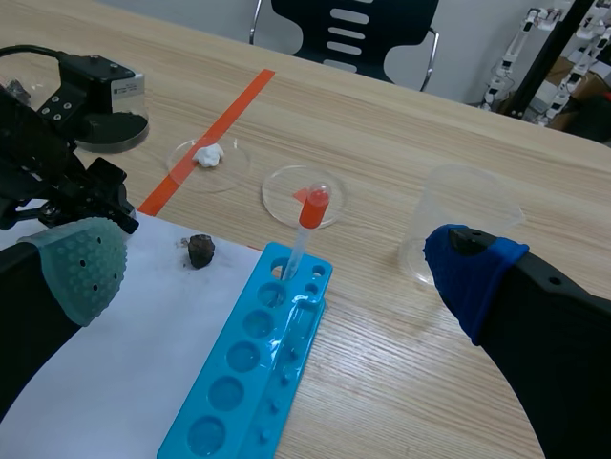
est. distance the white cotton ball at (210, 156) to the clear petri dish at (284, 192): 3.5 inches
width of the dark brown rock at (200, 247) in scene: 0.8 inches
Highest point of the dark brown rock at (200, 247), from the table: 0.8 inches
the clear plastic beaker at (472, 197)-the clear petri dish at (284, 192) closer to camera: The clear plastic beaker
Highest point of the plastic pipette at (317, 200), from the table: 6.1 inches
